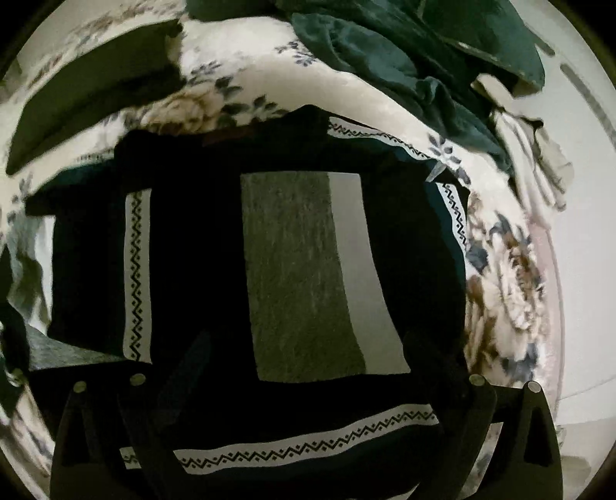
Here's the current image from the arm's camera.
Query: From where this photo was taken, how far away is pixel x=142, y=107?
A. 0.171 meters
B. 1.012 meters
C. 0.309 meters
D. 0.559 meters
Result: A
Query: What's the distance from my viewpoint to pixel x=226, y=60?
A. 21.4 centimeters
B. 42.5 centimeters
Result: A
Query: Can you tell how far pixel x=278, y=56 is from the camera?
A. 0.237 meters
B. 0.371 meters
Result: A
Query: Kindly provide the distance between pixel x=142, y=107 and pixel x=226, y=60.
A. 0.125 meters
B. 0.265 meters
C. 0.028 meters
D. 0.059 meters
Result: A
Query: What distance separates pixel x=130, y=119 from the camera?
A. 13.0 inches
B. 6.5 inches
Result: B
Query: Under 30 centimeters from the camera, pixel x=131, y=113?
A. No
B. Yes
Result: B
